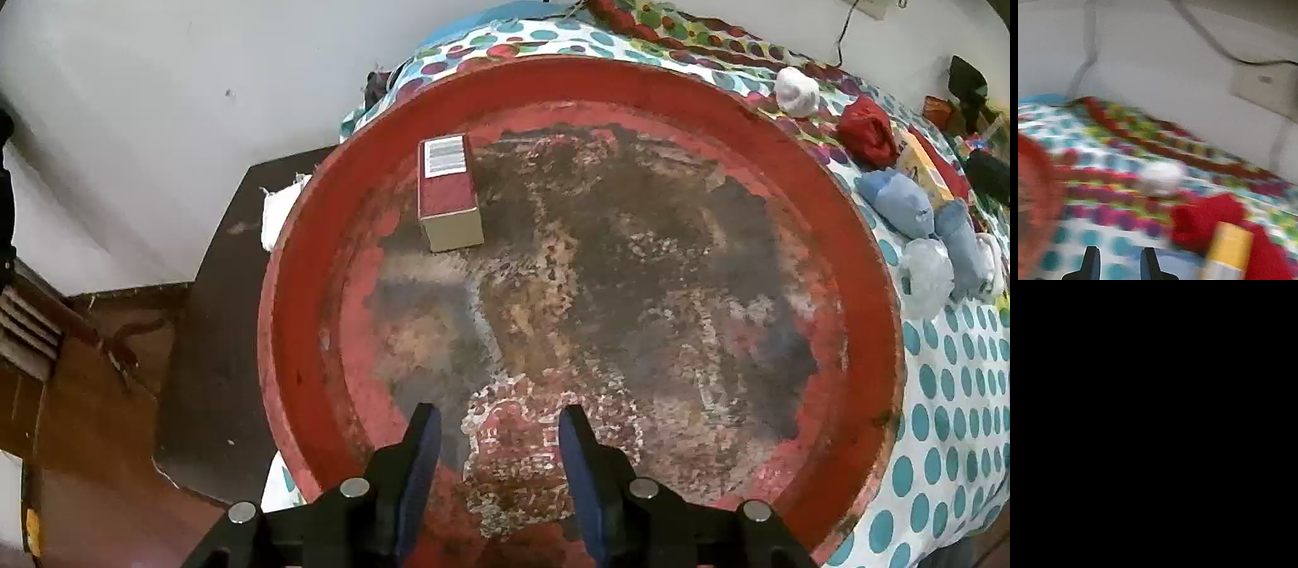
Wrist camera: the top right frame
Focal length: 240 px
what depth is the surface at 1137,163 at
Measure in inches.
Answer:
Approximately 13.8 inches.
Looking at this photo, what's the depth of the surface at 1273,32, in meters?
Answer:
Approximately 0.297 meters.
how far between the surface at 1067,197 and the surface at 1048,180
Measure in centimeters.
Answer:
Approximately 3.4 centimeters.
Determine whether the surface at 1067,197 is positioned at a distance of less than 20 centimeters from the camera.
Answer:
No.
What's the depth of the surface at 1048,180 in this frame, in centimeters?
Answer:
Approximately 27.5 centimeters.
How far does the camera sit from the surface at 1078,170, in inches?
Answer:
Approximately 12.6 inches.
